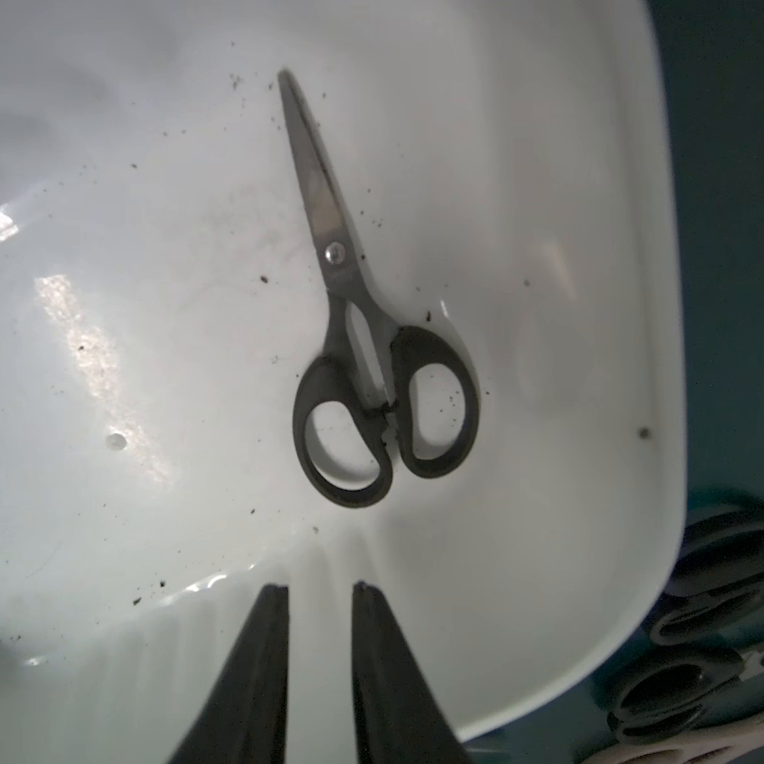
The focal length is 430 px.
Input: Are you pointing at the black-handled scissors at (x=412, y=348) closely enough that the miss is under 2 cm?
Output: no
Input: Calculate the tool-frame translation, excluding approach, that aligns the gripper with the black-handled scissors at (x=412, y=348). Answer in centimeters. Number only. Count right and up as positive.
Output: [+2.6, +3.6]
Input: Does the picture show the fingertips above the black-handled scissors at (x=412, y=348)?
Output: no
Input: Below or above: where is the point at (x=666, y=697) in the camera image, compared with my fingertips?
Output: below
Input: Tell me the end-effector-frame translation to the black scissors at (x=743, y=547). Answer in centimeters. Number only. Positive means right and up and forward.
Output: [+18.2, -5.9, +7.0]
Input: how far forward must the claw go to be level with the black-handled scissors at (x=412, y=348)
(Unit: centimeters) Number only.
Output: 5.4
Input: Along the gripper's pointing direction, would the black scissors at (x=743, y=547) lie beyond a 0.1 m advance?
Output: no
